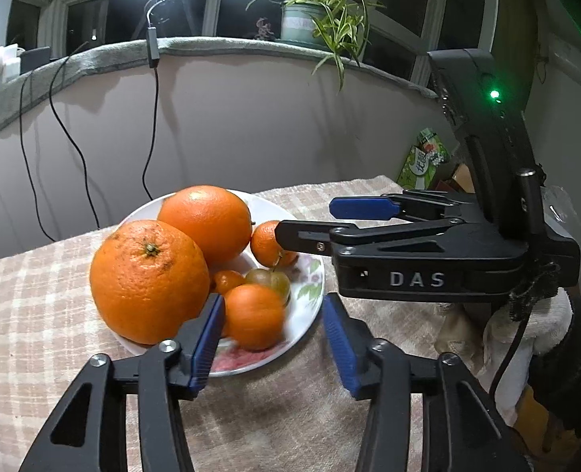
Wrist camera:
depth at pixel x=78, y=253 ... 17.9 cm
can see the green packet ... Yes
farther target (the floral white plate at x=311, y=290, pixel x=247, y=73) ... Pixel x=247, y=73
grey-padded ledge in frame ... Yes
pixel x=406, y=271 to pixel x=163, y=163 straight line ... 41.8 cm
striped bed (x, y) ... Not visible
